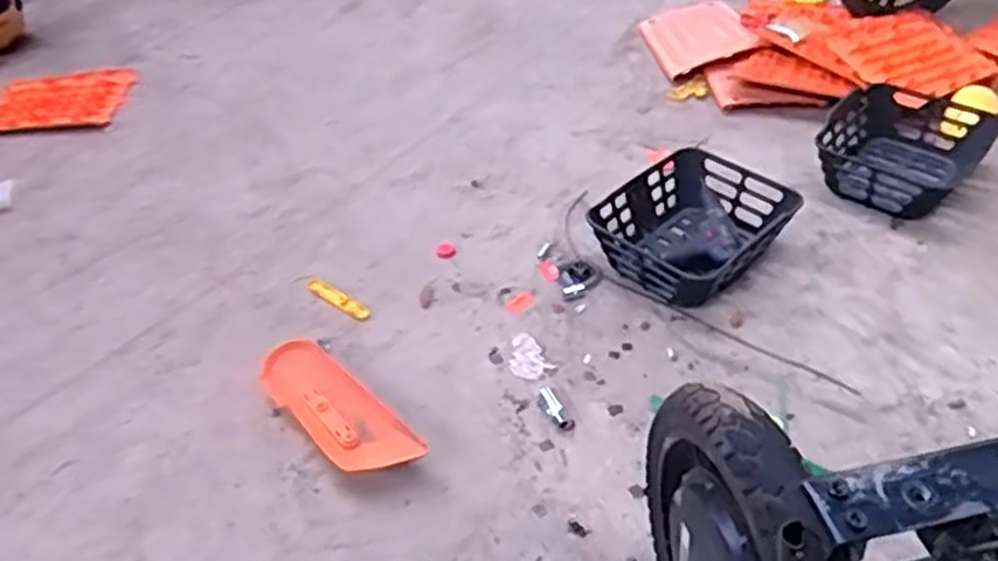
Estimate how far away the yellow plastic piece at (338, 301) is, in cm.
141.3
